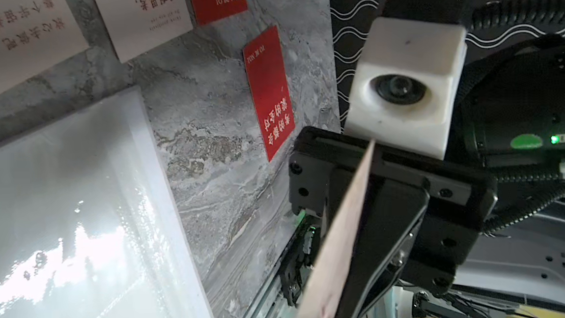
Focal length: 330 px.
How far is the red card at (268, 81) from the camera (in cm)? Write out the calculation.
Physical size ~ 13.7 cm
Opposite edges: (259, 36), (281, 145)
Size in the image = sqrt((281 - 259)**2 + (145 - 36)**2) = 111 px
Distance = focal length * physical size / size in the image = 330 * 13.7 / 111 = 40.7 cm
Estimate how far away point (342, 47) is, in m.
0.675
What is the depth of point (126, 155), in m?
0.232
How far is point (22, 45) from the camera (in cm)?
18.2
